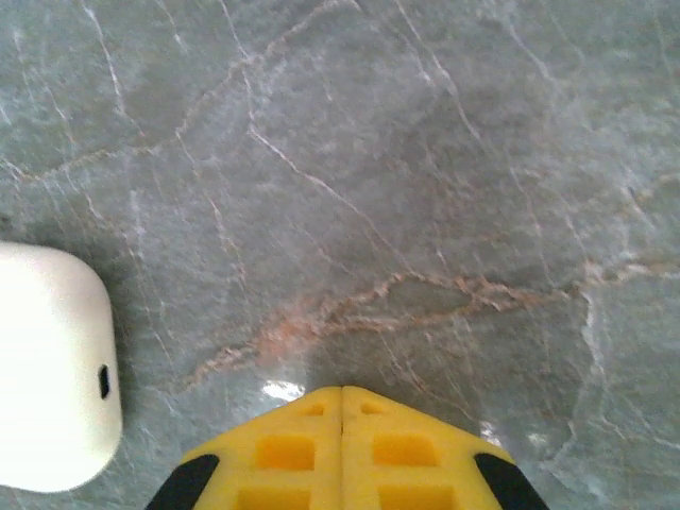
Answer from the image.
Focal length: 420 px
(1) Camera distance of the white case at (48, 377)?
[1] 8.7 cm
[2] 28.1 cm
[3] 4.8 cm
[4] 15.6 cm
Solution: 1
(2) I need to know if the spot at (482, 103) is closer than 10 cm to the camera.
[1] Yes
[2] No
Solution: 1
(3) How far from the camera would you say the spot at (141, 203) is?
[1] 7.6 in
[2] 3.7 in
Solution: 2
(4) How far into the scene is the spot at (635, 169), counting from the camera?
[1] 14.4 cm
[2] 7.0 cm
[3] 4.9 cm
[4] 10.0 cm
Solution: 2
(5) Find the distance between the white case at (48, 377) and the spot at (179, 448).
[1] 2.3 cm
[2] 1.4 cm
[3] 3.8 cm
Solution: 3
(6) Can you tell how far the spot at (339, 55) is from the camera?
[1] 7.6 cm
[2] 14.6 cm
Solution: 1
